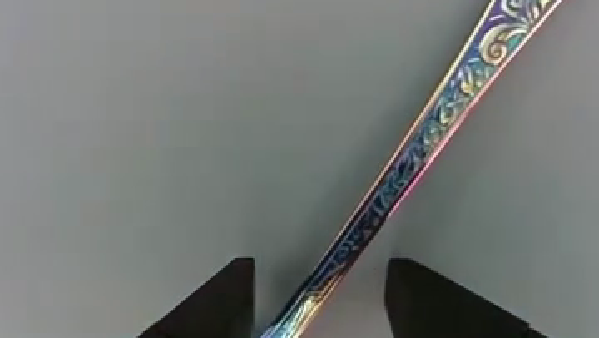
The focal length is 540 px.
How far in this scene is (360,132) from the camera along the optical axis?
0.370ft

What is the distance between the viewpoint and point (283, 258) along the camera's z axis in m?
0.12

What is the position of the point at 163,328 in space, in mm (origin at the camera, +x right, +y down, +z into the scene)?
(-18, 22, 71)

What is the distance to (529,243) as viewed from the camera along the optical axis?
0.371 feet

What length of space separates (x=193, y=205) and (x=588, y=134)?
0.270 feet

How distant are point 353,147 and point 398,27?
2.5cm

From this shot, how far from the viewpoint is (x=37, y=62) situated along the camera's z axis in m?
0.12

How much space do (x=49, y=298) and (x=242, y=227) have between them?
52 millimetres

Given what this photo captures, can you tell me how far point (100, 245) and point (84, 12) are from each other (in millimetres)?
52

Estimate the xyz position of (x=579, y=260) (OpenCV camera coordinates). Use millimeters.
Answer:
(57, 19, 113)

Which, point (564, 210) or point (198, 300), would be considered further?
point (564, 210)

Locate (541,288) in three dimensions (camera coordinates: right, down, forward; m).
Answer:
(0.051, 0.025, 0.115)

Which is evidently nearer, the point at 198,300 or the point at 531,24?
the point at 198,300

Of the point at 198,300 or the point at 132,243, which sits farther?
the point at 132,243

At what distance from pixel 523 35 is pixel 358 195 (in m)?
0.04

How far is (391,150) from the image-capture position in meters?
0.11

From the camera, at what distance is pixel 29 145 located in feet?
0.40

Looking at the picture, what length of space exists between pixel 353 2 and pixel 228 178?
0.147 feet

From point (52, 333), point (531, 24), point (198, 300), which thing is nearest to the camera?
point (198, 300)

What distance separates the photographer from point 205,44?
11.2 centimetres

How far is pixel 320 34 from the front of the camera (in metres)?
0.11

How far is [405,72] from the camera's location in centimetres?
11.0

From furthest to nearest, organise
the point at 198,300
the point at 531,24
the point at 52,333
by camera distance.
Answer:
the point at 52,333
the point at 531,24
the point at 198,300
